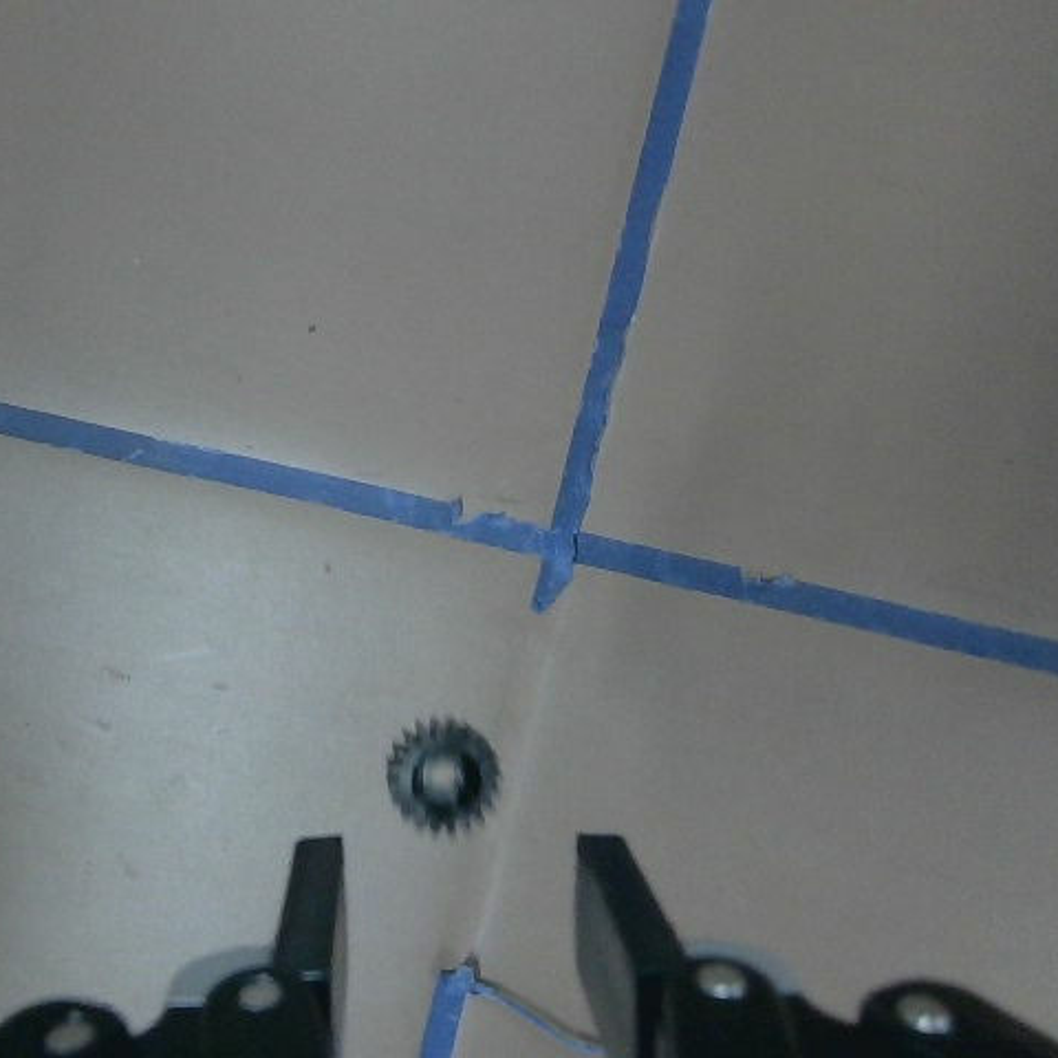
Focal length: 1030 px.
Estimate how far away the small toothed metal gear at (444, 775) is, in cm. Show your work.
True size ~ 3.5 cm
Edge pixels: (389, 775), (499, 775)
Apparent size = 499 - 389 = 110 px
Depth = focal length * true size / apparent size = 1030 * 3.5 / 110 = 32.8 cm
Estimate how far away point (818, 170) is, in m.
0.314
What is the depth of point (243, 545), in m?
0.333
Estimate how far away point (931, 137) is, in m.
0.310
